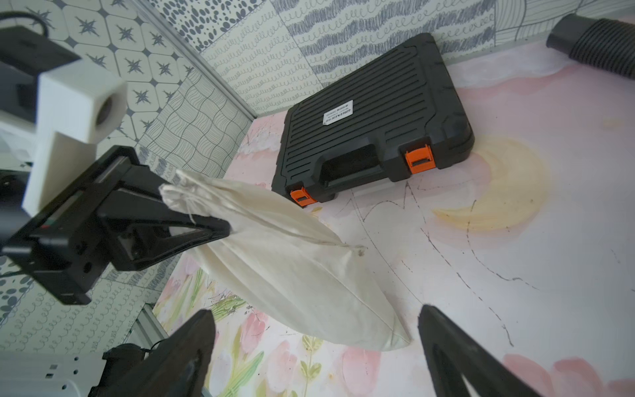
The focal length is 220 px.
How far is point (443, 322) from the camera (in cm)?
8.1
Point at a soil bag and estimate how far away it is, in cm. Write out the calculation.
Pixel: (292, 275)
Edges: (257, 309), (314, 216)
Size in the image = sqrt((314 - 257)**2 + (309 - 216)**2) = 109 px
Actual size ~ 10.4 cm
Distance from the camera = focal length * actual size / size in the image = 220 * 10.4 / 109 = 21.0 cm
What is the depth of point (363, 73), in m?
0.485
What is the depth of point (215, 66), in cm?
78.7
